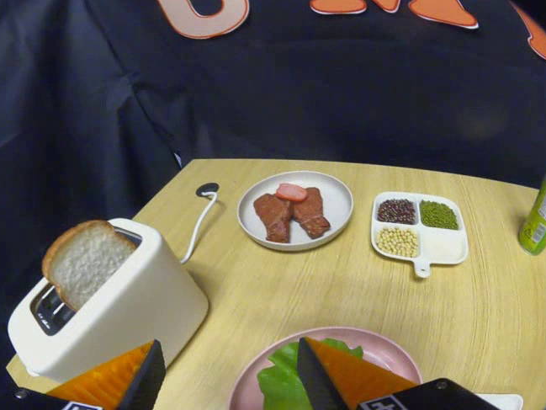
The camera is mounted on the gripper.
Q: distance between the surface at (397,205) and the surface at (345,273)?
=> 7.0 inches
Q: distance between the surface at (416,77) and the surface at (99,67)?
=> 37.9 inches
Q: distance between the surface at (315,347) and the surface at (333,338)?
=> 7.2 inches
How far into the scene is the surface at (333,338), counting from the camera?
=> 10.8 inches
